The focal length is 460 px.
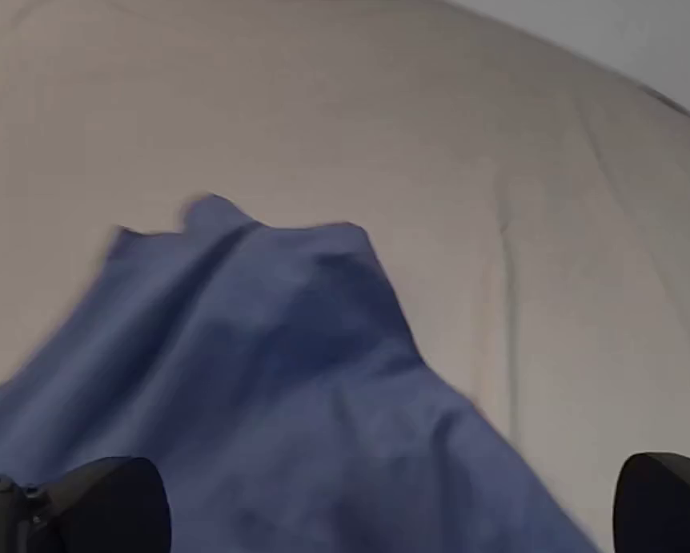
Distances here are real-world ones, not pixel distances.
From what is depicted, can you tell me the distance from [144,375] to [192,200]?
99mm

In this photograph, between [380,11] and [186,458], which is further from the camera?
[380,11]

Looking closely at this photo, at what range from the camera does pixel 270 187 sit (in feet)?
0.876

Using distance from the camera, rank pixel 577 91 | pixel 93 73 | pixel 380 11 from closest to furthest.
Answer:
pixel 93 73, pixel 577 91, pixel 380 11

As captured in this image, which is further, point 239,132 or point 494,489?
point 239,132

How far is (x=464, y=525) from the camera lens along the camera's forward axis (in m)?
0.171

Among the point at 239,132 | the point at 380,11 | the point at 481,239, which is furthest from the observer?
the point at 380,11

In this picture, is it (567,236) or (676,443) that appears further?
(567,236)

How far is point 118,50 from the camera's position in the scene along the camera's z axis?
407 mm

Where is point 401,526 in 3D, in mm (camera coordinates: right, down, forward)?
(21, 101, 165)

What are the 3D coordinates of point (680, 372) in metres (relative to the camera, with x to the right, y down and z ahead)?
(0.185, 0.057, 0.203)

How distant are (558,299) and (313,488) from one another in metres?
0.166

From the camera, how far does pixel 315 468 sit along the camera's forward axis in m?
0.154

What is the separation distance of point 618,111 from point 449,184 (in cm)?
40.7

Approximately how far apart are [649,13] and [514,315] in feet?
2.653

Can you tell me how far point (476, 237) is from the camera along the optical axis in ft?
0.856

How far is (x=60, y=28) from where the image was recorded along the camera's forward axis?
0.453 meters

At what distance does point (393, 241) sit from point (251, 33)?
1.260ft

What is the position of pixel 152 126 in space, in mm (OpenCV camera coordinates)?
(-142, -106, 302)

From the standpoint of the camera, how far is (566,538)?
0.484ft

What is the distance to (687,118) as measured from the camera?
620 mm

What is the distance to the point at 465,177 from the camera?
0.311 meters

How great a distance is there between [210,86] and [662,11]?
0.814 m
